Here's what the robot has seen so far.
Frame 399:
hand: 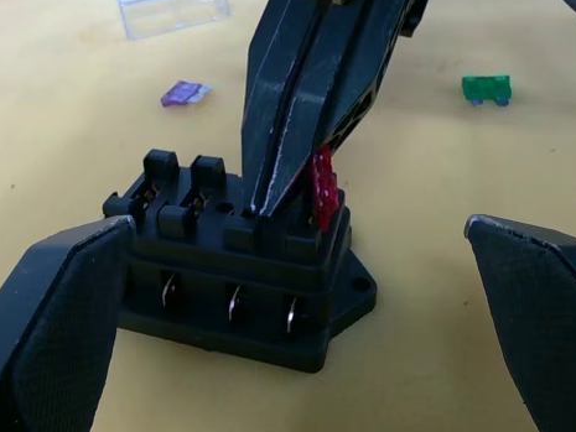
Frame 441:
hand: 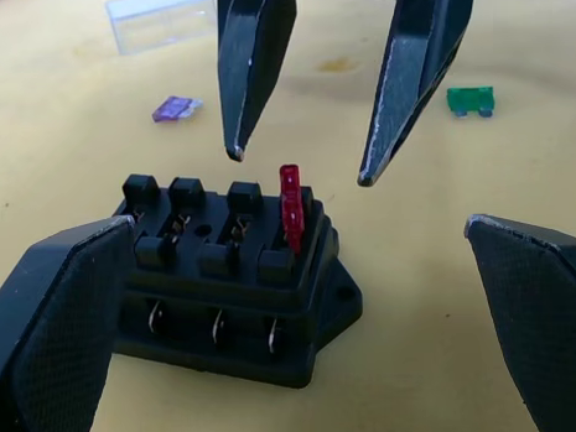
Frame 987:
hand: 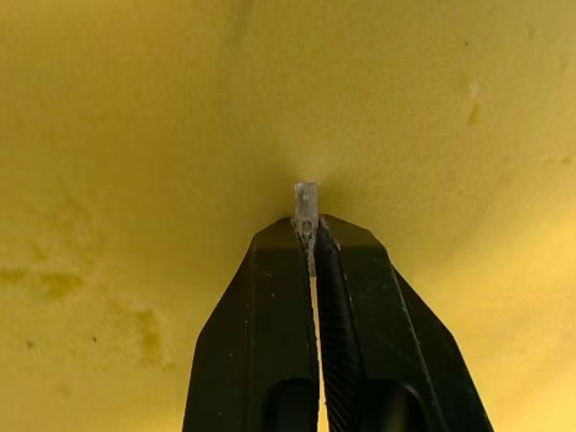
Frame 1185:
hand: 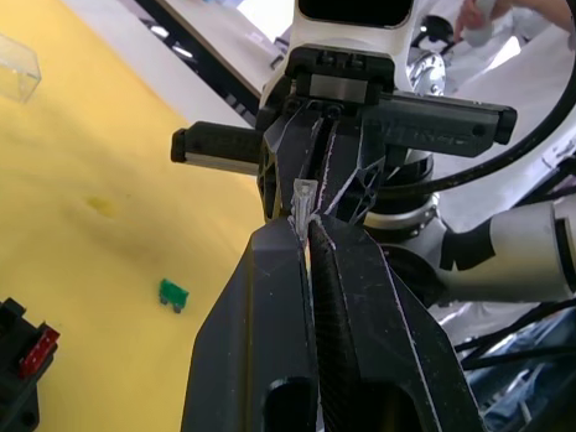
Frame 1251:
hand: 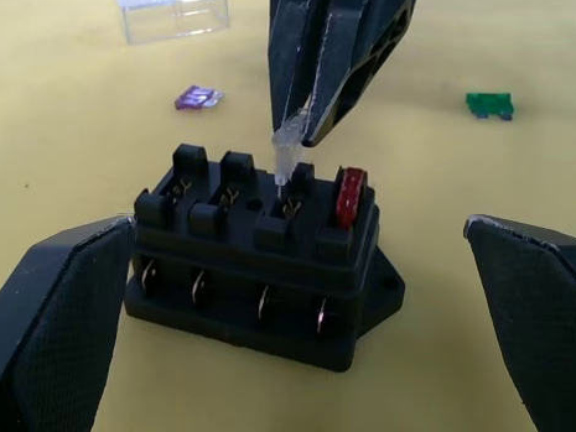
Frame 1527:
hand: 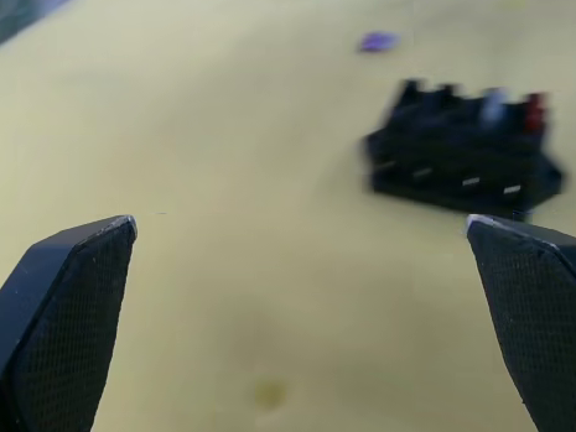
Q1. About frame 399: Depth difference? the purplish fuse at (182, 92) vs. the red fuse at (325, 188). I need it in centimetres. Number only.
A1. 11.6

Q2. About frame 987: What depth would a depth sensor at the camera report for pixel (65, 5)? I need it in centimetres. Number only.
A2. 7.1

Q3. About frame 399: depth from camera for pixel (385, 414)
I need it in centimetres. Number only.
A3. 11.8

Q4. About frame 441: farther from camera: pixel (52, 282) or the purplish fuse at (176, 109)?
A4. purplish fuse at (176, 109)

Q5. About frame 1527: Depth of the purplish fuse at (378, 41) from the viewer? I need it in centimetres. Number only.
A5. 30.0

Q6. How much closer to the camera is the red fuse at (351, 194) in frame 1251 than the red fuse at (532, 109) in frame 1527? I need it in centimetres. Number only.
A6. 6.6

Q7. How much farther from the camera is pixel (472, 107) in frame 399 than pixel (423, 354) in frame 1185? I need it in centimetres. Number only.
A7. 14.1

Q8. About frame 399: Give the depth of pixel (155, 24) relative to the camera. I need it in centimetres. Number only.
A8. 29.8

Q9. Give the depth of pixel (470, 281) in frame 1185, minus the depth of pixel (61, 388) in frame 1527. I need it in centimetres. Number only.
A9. 28.9

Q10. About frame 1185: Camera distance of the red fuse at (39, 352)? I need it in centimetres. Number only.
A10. 15.6

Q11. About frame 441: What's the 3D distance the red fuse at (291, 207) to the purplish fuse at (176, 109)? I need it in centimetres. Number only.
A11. 13.6

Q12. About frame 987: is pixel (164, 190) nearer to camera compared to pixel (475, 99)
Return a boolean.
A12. True

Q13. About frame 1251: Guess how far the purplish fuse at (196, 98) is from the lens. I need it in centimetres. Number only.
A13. 23.0

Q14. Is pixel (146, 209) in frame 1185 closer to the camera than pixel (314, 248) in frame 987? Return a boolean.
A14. False

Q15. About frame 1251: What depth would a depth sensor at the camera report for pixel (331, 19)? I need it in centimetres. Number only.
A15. 10.9

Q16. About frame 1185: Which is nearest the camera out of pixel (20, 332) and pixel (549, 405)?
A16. pixel (20, 332)

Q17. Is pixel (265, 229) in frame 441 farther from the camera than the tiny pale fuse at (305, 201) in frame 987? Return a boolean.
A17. True

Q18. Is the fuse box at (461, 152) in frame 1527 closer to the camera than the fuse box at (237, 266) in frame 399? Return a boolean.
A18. False

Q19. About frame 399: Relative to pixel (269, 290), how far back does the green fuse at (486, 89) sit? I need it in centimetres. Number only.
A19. 8.6

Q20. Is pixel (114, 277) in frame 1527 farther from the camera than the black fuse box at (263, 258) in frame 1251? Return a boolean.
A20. False

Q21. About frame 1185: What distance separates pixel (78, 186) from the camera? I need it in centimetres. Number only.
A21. 29.0

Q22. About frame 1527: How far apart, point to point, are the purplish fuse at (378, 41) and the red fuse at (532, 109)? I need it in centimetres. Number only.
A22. 13.6

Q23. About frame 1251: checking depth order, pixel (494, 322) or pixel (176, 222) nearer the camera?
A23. pixel (494, 322)

